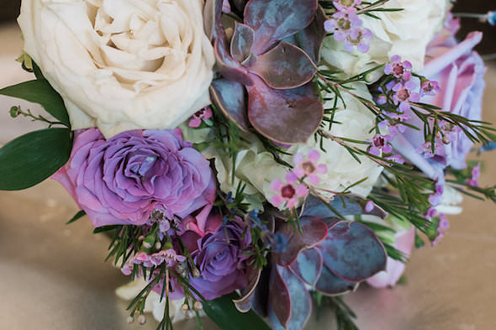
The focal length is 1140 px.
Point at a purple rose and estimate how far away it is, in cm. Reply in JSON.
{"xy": [136, 177], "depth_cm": 53.2}
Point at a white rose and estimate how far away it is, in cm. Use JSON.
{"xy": [118, 33], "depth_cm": 51.9}
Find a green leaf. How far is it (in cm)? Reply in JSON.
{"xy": [23, 161], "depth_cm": 54.2}
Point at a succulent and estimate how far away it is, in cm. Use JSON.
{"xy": [271, 62], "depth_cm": 53.0}
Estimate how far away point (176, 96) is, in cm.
49.5
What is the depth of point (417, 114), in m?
0.54
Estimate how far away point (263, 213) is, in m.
0.56
